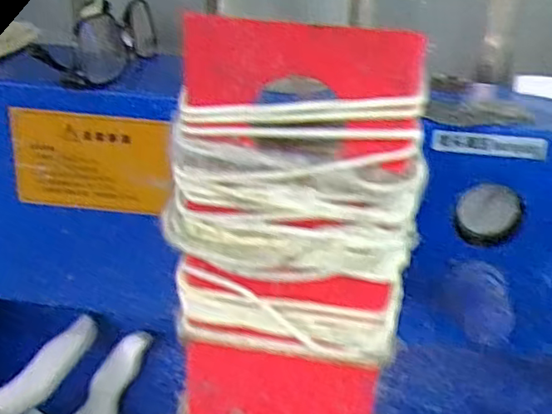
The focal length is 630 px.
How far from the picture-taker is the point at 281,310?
0.18 m

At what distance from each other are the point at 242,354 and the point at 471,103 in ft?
0.83

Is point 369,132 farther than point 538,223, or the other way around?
point 538,223

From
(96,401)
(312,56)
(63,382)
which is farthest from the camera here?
(96,401)

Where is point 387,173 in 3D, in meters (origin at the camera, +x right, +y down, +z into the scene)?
(0.028, -0.009, 0.161)

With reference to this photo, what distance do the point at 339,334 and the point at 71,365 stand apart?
0.41 meters

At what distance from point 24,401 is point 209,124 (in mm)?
412

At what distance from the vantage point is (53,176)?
0.39 metres

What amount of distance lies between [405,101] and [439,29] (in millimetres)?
474

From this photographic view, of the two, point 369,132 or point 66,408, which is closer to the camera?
point 369,132

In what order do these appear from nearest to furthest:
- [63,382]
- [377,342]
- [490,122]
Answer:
1. [377,342]
2. [490,122]
3. [63,382]

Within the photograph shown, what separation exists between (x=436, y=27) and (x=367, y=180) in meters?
0.48

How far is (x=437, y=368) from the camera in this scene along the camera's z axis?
551mm

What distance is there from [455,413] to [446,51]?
1.102 feet

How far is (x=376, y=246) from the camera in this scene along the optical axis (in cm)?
16.9

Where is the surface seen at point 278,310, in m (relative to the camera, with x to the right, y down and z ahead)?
(0.001, 0.029, 0.180)

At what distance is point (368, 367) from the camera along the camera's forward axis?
18.5 centimetres

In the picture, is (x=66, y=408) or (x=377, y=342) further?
(x=66, y=408)

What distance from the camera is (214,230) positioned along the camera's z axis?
0.17 meters

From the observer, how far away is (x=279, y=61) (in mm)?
154

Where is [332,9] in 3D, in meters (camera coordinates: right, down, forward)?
(0.032, -0.113, 0.361)

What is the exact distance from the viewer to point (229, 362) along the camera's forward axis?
0.19 meters

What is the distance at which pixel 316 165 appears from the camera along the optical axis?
15.9cm
